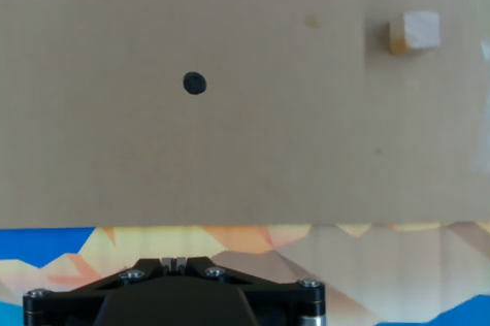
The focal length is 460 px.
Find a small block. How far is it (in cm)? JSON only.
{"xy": [415, 35], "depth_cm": 40.3}
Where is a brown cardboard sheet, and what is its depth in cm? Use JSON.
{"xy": [330, 134], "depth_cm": 43.5}
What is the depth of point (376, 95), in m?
0.43
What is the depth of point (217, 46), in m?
0.44
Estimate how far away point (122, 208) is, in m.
0.44
